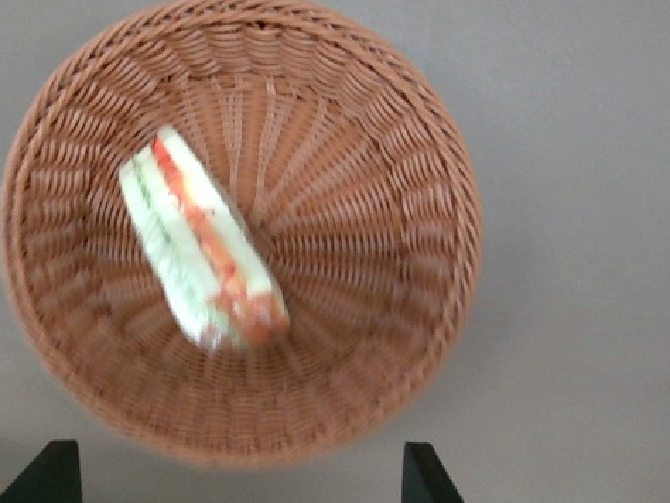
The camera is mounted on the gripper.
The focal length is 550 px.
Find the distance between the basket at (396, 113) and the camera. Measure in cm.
32.9
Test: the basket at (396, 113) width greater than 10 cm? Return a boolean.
true
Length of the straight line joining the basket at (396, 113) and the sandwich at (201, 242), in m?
0.143
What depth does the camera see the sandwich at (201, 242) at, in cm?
28.6
